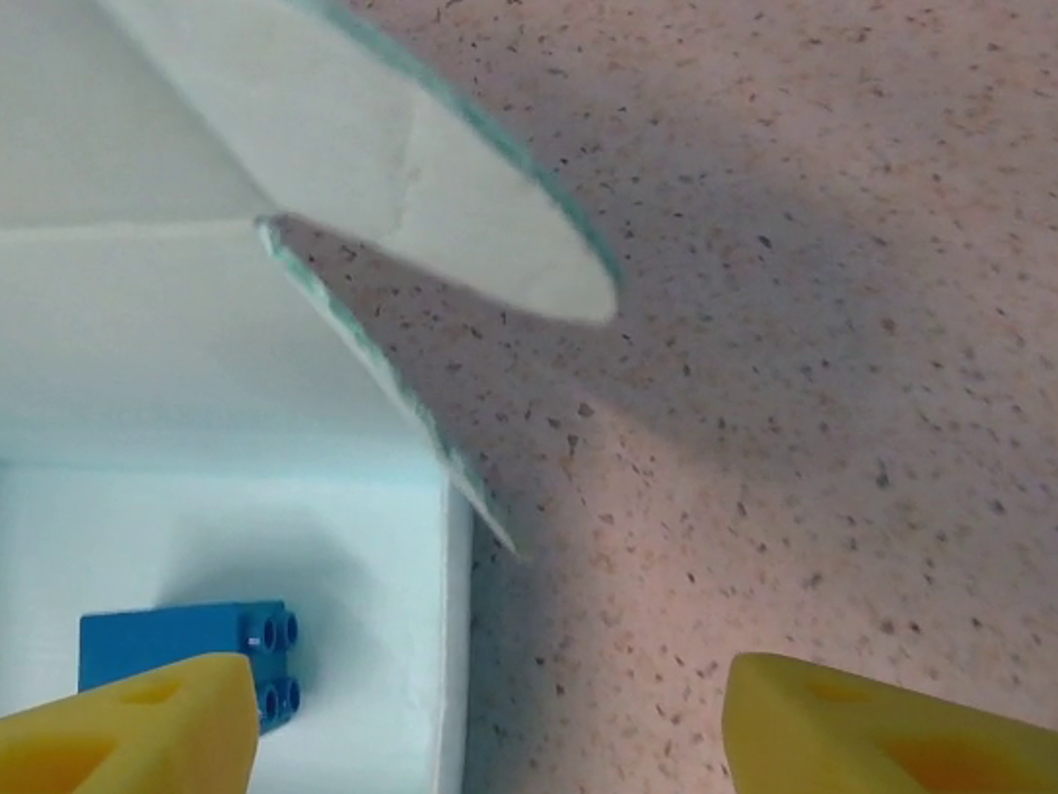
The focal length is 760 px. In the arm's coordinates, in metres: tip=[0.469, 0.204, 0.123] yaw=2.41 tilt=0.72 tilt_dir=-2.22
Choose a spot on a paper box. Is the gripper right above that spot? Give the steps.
Paper box: at (117, 405)
Going straight down, the gripper lands at: (518, 648)
Error right in the image ≈ -0.073 m
Error up in the image ≈ 0.047 m
Image right, in the arm's axes = (cos(yaw), sin(yaw)) = (cos(2.41), sin(2.41)) = (-0.744, 0.668)
Image up, in the arm's axes = (-sin(yaw), cos(yaw)) = (-0.668, -0.744)
Move = error right × image right + error up × image up = -0.073 × (-0.744, 0.668) + 0.047 × (-0.668, -0.744) = (0.023, -0.084) m
Goal = tip + move = (0.469, 0.204) + (0.023, -0.084) = (0.492, 0.120) m
Distance to move = √(0.023² + (-0.084)²) = 0.087 m
Lined up (within 0.02 m)? 0.087 ≥ 0.02, so no
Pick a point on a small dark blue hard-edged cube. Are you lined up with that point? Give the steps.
Small dark blue hard-edged cube: at (121, 643)
Going straight down, the gripper lands at: (518, 648)
Error right in the image ≈ -0.090 m
Error up in the image ≈ 0.003 m
Image right, in the arm's axes = (cos(yaw), sin(yaw)) = (cos(2.41), sin(2.41)) = (-0.744, 0.668)
Image up, in the arm's axes = (-sin(yaw), cos(yaw)) = (-0.668, -0.744)
Move = error right × image right + error up × image up = -0.090 × (-0.744, 0.668) + 0.003 × (-0.668, -0.744) = (0.065, -0.062) m
Goal = tip + move = (0.469, 0.204) + (0.065, -0.062) = (0.534, 0.142) m
Distance to move = √(0.065² + (-0.062)²) = 0.090 m
Lined up (within 0.02 m)? 0.090 ≥ 0.02, so no
